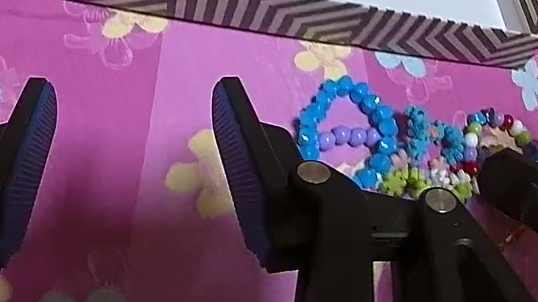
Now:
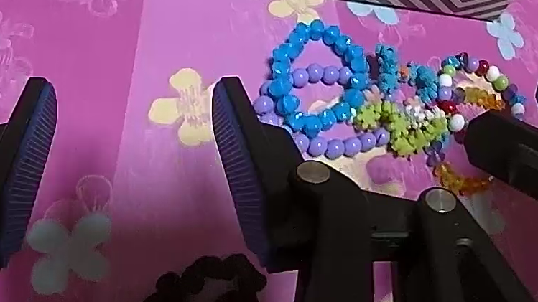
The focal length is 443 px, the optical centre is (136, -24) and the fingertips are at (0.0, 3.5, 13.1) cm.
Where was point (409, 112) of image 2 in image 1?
[434, 177]
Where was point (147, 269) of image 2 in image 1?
out of view
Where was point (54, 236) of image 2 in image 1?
out of view
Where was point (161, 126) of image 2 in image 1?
[179, 194]
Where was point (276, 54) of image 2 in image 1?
[303, 116]
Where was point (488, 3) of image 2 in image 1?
[517, 53]
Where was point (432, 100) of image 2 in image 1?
[458, 161]
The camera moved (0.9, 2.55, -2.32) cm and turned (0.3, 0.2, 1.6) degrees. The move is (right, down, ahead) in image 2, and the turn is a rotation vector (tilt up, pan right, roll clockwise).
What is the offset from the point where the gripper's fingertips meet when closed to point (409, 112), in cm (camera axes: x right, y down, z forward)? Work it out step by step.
Same point in image 1: (434, 177)
Lens distortion: too large to triangulate
Estimated depth ≈ 18.8 cm
Right of the camera ≈ 14.0 cm
Down from the camera ≈ 7.0 cm
From the fingertips = (right, down, depth) - fingertips = (14.0, 7.0, 18.8) - (0.0, 3.5, 13.1) = (14.0, 3.5, 5.7) cm
Between the fingers? no
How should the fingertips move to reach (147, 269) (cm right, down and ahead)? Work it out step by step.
Same point in image 1: out of view, so can't triangulate
Estimated depth ≈ 15.4 cm
Right of the camera ≈ 0.5 cm
Down from the camera ≈ 12.2 cm
From the fingertips = (right, down, depth) - fingertips = (0.5, 12.2, 15.4) - (0.0, 3.5, 13.1) = (0.5, 8.7, 2.3) cm
Between the fingers? no
